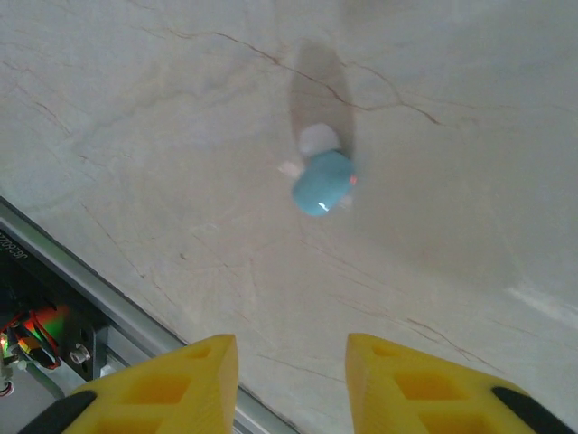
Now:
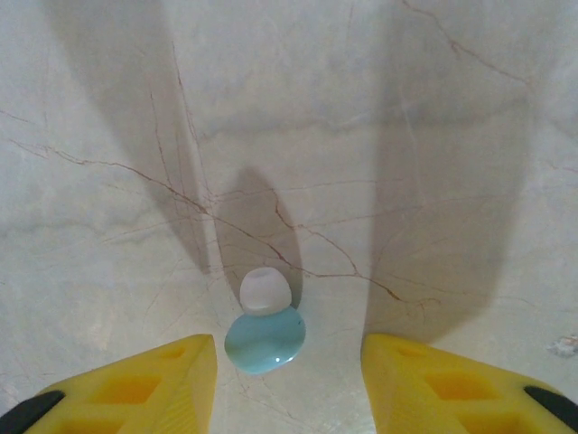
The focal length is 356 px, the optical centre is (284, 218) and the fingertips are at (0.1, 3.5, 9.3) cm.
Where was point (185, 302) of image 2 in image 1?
[259, 152]
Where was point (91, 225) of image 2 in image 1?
[193, 92]
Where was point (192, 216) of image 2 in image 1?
[267, 69]
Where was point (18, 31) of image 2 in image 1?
out of view
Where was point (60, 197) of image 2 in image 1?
[172, 71]
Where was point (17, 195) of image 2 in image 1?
[143, 75]
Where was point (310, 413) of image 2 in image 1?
[361, 258]
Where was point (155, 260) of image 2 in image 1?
[238, 116]
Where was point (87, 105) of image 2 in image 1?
out of view
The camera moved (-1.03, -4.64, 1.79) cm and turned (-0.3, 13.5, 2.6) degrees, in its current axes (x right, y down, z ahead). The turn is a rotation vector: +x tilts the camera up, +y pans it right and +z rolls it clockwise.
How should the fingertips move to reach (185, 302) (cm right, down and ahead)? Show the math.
In image 1: (259, 152)
Lens distortion: small
With the camera's turn undone = (259, 152) rotated by (0.3, -13.5, -2.6) degrees = (168, 150)
Disparity in y = 150 - 302 = -152 px
Pixels from centre = 150 - 218 = -68 px
Depth = (focal length * move down - pixels from centre * move ahead) / disparity = (356 * (-4.64) - (-68) * 1.79) / (-152) = (-1651.84 - (-121.72)) / (-152) = -1530.12 / (-152) = 10.1 cm
Right of the camera = (x - centre x) * depth / focal length = (185 - 284) * 10.1 / 356 = -2.8 cm
Down from the camera = (y - centre y) * depth / focal length = (302 - 218) * 10.1 / 356 = 2.4 cm
Offset = (right, down, depth) - fingertips = (-2.8, 2.4, 10.1) - (0.1, 3.5, 9.3) = (-2.9, -1.1, 0.8) cm
Would the fingertips close on that exact spot? maybe
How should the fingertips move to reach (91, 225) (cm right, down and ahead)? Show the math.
In image 1: (193, 92)
Lens distortion: small
With the camera's turn undone = (193, 92) rotated by (0.3, -13.5, -2.6) degrees = (89, 84)
Disparity in y = 84 - 225 = -141 px
Pixels from centre = 84 - 218 = -134 px
Depth = (focal length * move down - pixels from centre * move ahead) / disparity = (356 * (-4.64) - (-134) * 1.79) / (-141) = (-1651.84 - (-239.86)) / (-141) = -1411.98 / (-141) = 10.0 cm
Right of the camera = (x - centre x) * depth / focal length = (91 - 284) * 10.0 / 356 = -5.4 cm
Down from the camera = (y - centre y) * depth / focal length = (225 - 218) * 10.0 / 356 = 0.2 cm
Offset = (right, down, depth) - fingertips = (-5.4, 0.2, 10.0) - (0.1, 3.5, 9.3) = (-5.5, -3.3, 0.7) cm
Would the fingertips close on that exact spot? no
